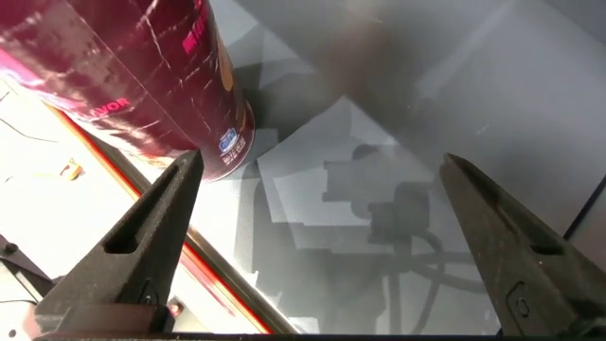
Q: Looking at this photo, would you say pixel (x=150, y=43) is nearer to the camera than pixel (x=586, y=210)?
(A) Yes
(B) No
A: A
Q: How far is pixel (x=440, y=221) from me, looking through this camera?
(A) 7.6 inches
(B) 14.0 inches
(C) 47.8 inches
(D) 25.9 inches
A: A
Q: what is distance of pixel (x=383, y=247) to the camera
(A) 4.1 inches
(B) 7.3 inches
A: B
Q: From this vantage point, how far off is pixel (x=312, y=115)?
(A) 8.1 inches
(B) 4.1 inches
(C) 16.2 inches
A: A
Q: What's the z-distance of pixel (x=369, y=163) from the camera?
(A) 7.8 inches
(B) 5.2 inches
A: A
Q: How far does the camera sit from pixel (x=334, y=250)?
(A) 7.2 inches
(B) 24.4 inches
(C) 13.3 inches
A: A
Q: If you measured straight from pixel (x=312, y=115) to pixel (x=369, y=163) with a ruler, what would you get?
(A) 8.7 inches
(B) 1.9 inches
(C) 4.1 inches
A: B
